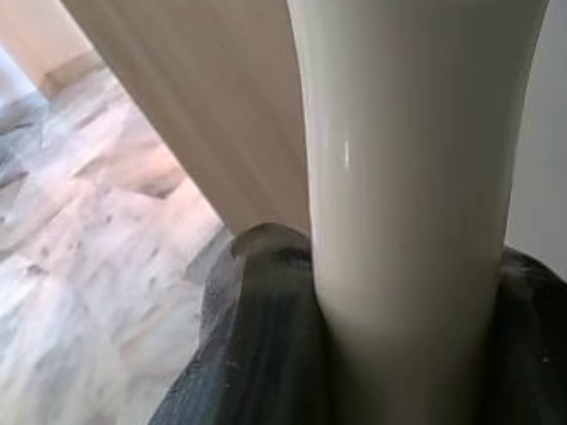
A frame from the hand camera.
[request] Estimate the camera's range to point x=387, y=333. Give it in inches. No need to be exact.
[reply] ~3 in
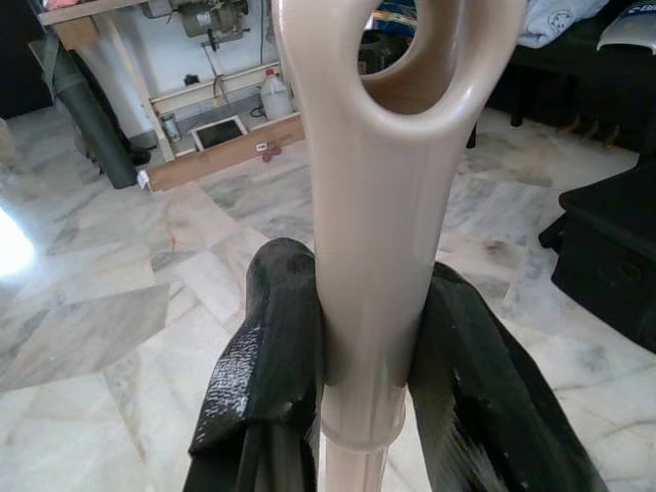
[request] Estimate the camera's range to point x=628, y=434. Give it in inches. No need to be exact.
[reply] ~29 in
